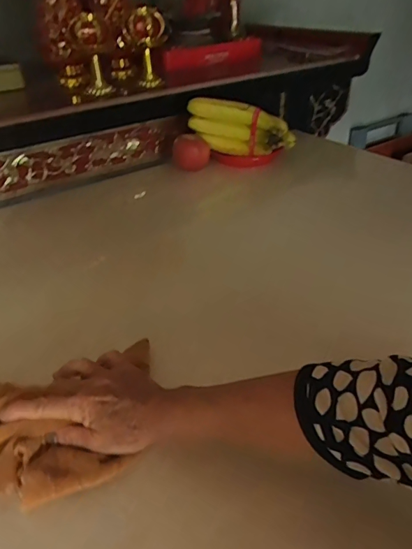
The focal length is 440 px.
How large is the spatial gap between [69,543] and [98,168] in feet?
2.433

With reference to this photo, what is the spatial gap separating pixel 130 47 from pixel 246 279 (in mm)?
584

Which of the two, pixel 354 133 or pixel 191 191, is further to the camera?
pixel 354 133

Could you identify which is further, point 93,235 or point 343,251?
point 343,251

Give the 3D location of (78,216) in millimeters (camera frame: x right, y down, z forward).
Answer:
(-281, -127, 969)

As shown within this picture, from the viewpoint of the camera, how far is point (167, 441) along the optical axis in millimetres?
374

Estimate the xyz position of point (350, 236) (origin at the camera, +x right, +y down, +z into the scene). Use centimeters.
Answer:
(37.0, -9.7, 112.2)

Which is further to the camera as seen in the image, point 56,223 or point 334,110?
point 334,110

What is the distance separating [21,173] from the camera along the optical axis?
2.779ft

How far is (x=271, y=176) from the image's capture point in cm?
96.4

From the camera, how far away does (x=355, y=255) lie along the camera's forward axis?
108.8 centimetres

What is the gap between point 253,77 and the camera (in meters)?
1.050

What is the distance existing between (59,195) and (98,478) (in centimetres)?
69.0

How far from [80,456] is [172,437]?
77 mm

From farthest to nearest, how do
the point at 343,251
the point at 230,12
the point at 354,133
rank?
1. the point at 354,133
2. the point at 230,12
3. the point at 343,251

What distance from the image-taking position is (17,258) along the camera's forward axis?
2.989 ft

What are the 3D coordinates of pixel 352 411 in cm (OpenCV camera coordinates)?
(10.0, 9.3, 30.0)

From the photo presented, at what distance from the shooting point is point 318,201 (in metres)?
0.987

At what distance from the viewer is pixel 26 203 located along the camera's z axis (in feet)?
2.914

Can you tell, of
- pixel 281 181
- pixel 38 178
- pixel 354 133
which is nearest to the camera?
pixel 38 178

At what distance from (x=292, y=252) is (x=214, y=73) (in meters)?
0.486

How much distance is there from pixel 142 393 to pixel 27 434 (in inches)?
4.22

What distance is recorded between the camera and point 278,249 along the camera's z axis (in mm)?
1066
